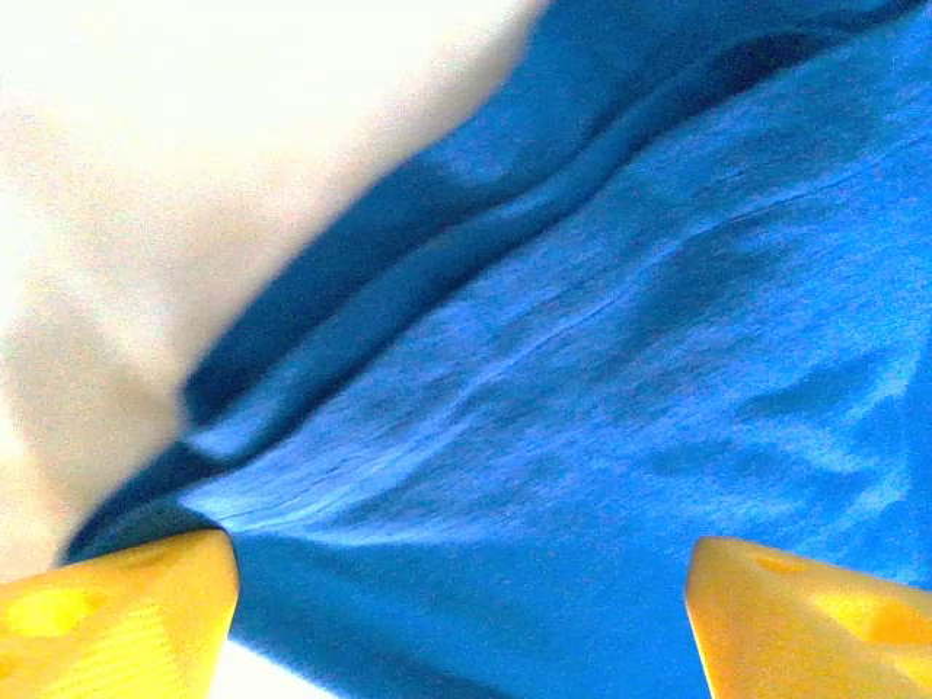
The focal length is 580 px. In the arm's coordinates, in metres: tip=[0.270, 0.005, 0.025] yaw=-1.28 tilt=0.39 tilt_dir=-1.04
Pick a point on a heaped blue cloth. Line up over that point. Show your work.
Heaped blue cloth: at (619, 328)
Where the gripper would land: (442, 529)
Error right in the image ≈ 0.032 m
Error up in the image ≈ 0.034 m
Image right, in the arm's axes = (cos(yaw), sin(yaw)) = (cos(-1.28), sin(-1.28)) = (0.287, -0.958)
Image up, in the arm's axes = (-sin(yaw), cos(yaw)) = (0.958, 0.287)
Move = error right × image right + error up × image up = 0.032 × (0.287, -0.958) + 0.034 × (0.958, 0.287) = (0.042, -0.021) m
New position = tip + move = (0.270, 0.005) + (0.042, -0.021) = (0.312, -0.016) m
Distance to move = √(0.042² + (-0.021)²) = 0.047 m
Lined up before moving (within 0.02 m)? 0.047 ≥ 0.02, so no
